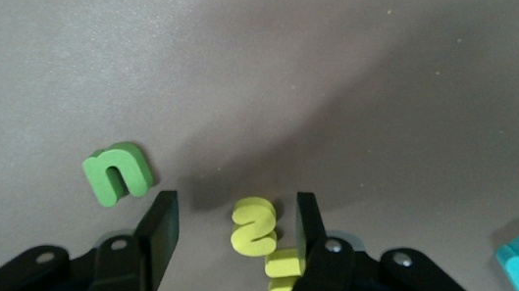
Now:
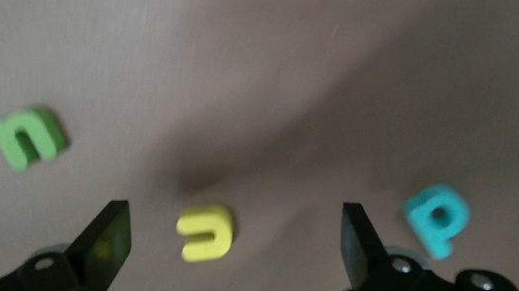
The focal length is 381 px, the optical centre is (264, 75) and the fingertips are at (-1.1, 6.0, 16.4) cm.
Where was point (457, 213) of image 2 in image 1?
out of view
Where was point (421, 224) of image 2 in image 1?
[517, 274]
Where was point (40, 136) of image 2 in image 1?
[130, 170]
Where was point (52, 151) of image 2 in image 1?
[143, 186]
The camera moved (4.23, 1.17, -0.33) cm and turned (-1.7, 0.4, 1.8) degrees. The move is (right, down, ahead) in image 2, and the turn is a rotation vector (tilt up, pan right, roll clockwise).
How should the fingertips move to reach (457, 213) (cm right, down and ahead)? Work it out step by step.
In image 1: out of view, so can't triangulate
Estimated depth ~ 17.6 cm
Right of the camera ~ 9.0 cm
Down from the camera ~ 6.5 cm
Offset = (right, down, depth) - fingertips = (9.0, 6.5, 17.6) - (-1.1, 6.0, 16.4) = (10.1, 0.5, 1.2) cm
Would closing now pinch that exact spot? no
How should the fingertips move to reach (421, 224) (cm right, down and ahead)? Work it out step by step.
In image 1: (517, 274)
Lens distortion: small
Without the rotation = (517, 274) rotated by (1.7, -0.4, -1.8) degrees = (515, 251)
Shift in x = 515 - 421 = 94 px
Pixels from centre = 515 - 264 = 251 px
Depth = (focal length * move right - pixels from centre * move ahead) / shift = (381 * 4.23 - 251 * (-0.33)) / 94 = (1611.63 - (-82.83)) / 94 = 1694.46 / 94 = 18.0 cm
Right of the camera ~ 7.5 cm
Down from the camera ~ 7.2 cm
Offset = (right, down, depth) - fingertips = (7.5, 7.2, 18.0) - (-1.1, 6.0, 16.4) = (8.6, 1.2, 1.6) cm
Would closing now pinch that exact spot? no
